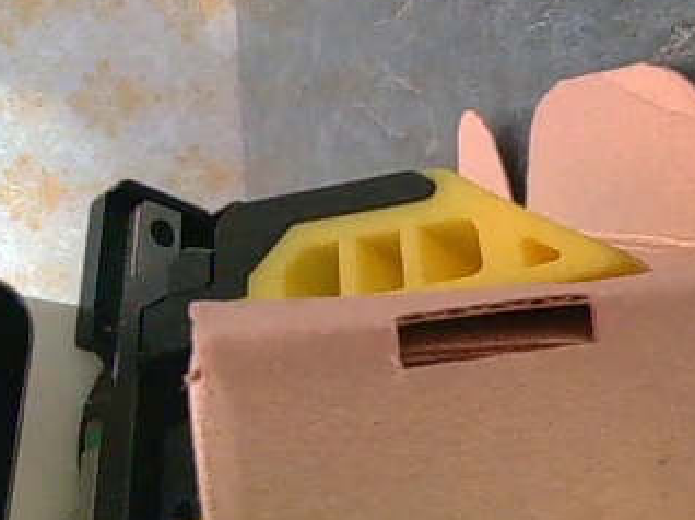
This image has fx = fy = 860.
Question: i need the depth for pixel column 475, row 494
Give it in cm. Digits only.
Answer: 7.9

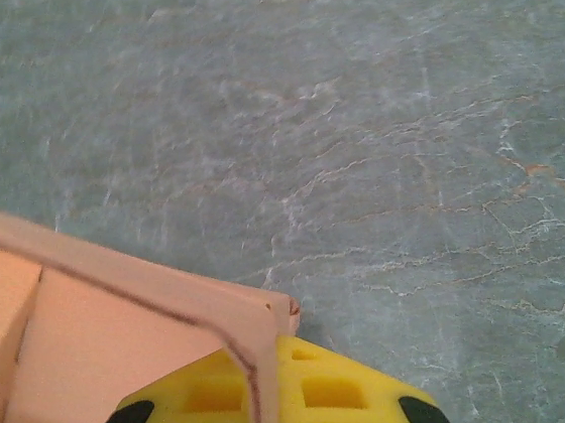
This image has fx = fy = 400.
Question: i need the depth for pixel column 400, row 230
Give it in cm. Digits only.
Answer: 23.7

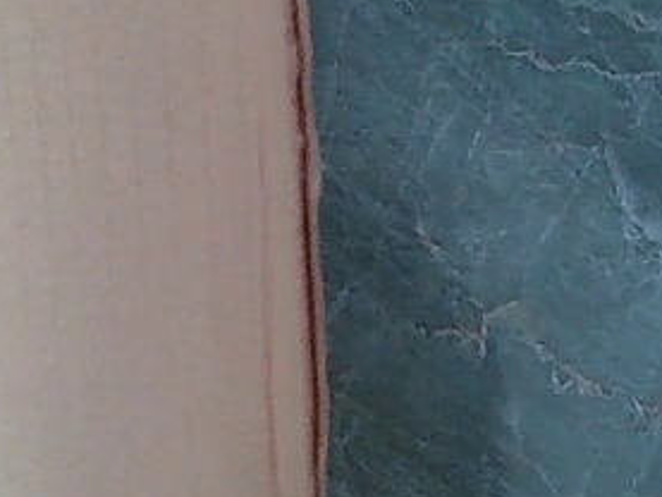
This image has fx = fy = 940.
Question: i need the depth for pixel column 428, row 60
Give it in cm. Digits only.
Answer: 14.7

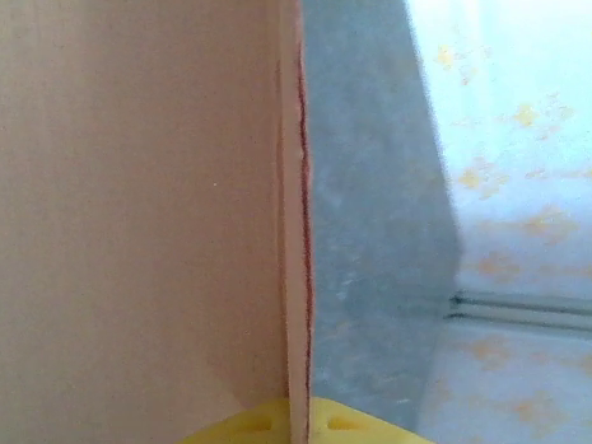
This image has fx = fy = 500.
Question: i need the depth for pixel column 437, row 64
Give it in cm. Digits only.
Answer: 45.8

